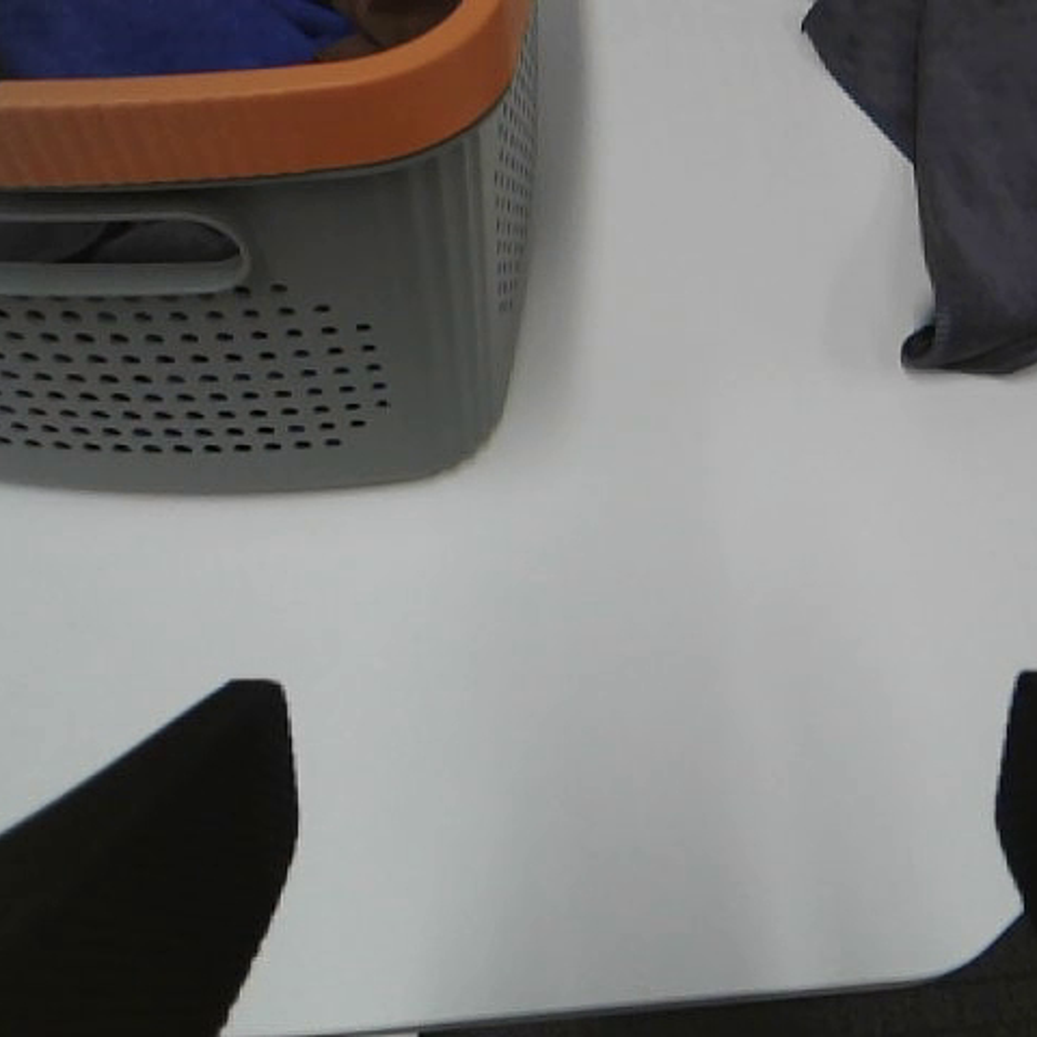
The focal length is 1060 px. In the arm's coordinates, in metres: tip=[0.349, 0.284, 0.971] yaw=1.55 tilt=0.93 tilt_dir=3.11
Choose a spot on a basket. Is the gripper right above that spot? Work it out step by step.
Basket: at (335, 355)
Where the gripper would land: (614, 999)
Error right in the image: about -0.094 m
Error up in the image: about 0.176 m
Image right, in the arm's axes = (cos(yaw), sin(yaw)) = (cos(1.55), sin(1.55)) = (0.021, 1.000)
Image up, in the arm's axes = (-sin(yaw), cos(yaw)) = (-1.000, 0.021)
Move = error right * image right + error up * image up = -0.094 * (0.021, 1.000) + 0.176 * (-1.000, 0.021) = (-0.178, -0.090) m
Goal = tip + move = (0.349, 0.284) + (-0.178, -0.090) = (0.171, 0.194) m
Length of the move = sqrt((-0.178)^2 + (-0.090)^2) = 0.199 m
Lined up (within 0.02 m)? 0.199 >= 0.02, so no
